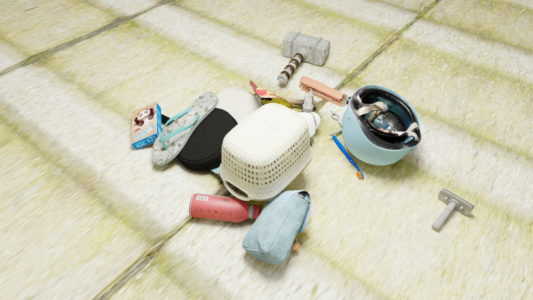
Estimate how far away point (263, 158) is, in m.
0.882
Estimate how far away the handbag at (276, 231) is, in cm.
90.8
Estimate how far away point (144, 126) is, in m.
1.166
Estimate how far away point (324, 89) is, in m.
1.306
